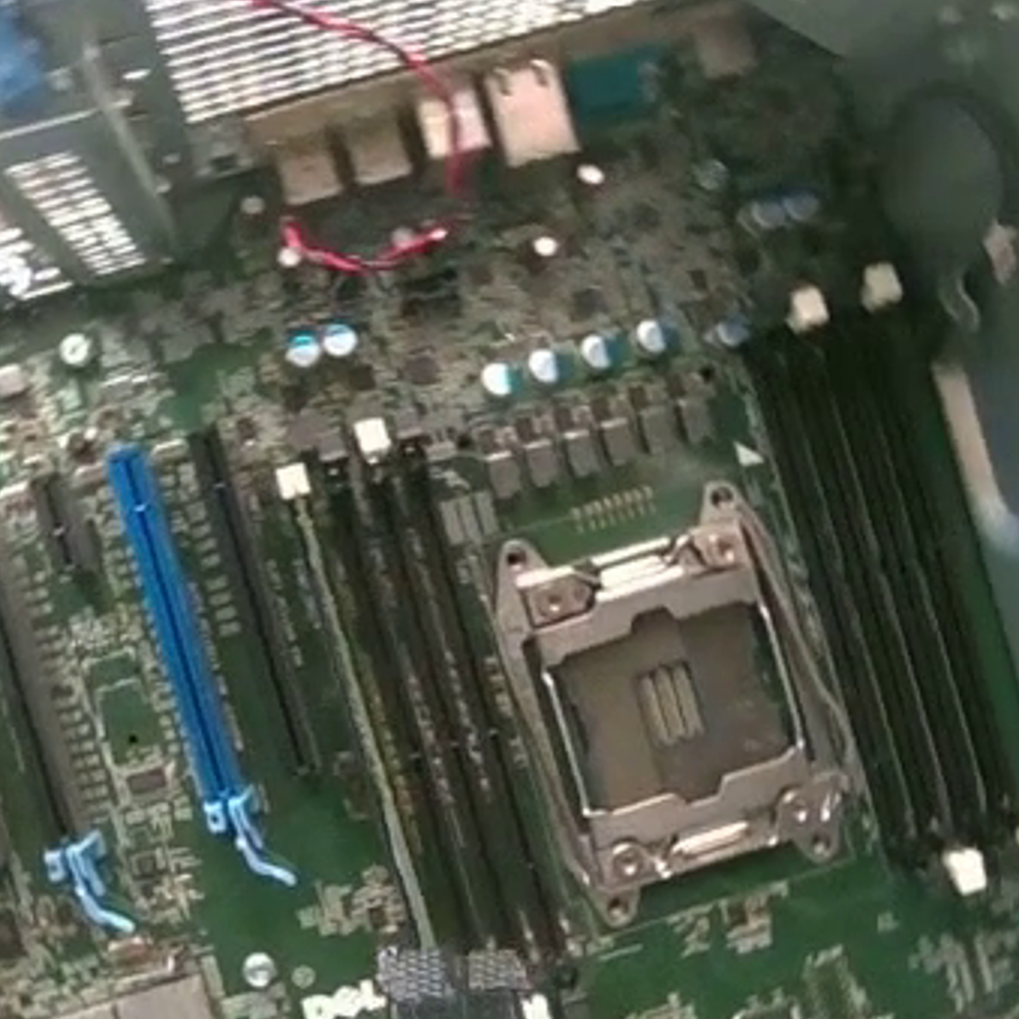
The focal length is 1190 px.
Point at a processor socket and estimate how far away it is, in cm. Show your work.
Location: (668, 698)
Endpoints: (626, 548), (721, 861)
Apparent size = sqrt((721 - 626)^2 + (861 - 548)^2) = 327 px
Actual size ≈ 8.5 cm
Depth = focal length * actual size / apparent size = 1190 * 8.5 / 327 = 30.9 cm
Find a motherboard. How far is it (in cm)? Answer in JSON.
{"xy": [232, 626], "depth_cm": 30.7}
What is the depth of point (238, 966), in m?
0.306
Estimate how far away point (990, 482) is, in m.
0.310
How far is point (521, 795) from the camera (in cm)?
30.9
